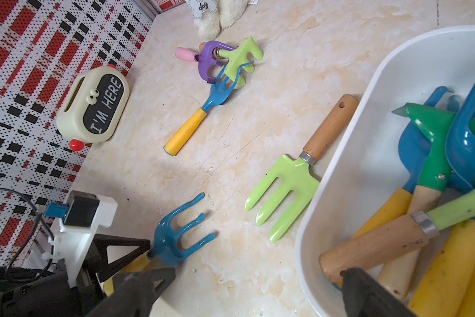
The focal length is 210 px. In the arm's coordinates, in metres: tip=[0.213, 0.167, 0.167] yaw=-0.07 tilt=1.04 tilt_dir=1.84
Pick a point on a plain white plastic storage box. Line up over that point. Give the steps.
Plain white plastic storage box: pixel (445, 56)
Where the gripper would land: (304, 288)
Gap right in the image ≈ 0.146 m
Gap up in the image ≈ 0.175 m
Image right, in the arm's axes = (cos(yaw), sin(yaw)) = (cos(-0.07), sin(-0.07)) = (0.998, -0.070)
Image up, in the arm's axes = (-sin(yaw), cos(yaw)) = (0.070, 0.998)
Move = gap right × image right + gap up × image up = 0.146 × (0.998, -0.070) + 0.175 × (0.070, 0.998) = (0.158, 0.164) m
Target = tip + move = (0.213, 0.167) + (0.158, 0.164) = (0.371, 0.331) m
Length of the move = √(0.158² + 0.164²) = 0.228 m
Lined up already (within 0.02 m)? 0.228 ≥ 0.02, so no
